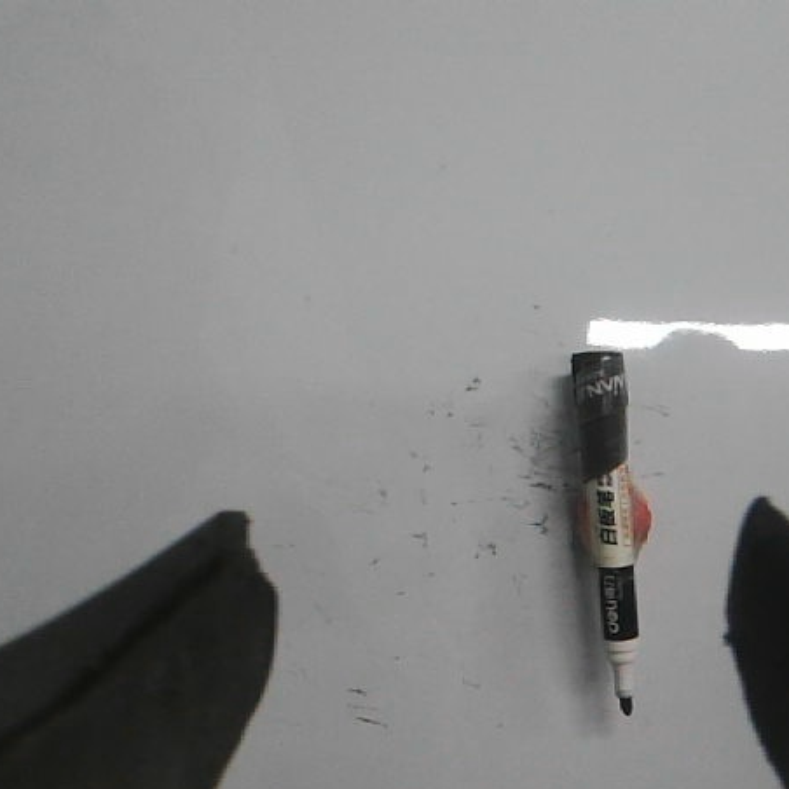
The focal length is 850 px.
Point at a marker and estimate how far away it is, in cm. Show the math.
Position in the image: (613, 501)
Edges: (603, 353), (631, 711)
Size in pixels = √((631 - 603)² + (711 - 353)²) = 359 px
Real size ≈ 13.9 cm
Distance = focal length × real size / size in pixels = 850 × 13.9 / 359 = 32.9 cm
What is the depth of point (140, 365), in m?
0.358
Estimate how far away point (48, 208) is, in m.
0.357
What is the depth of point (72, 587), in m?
0.362
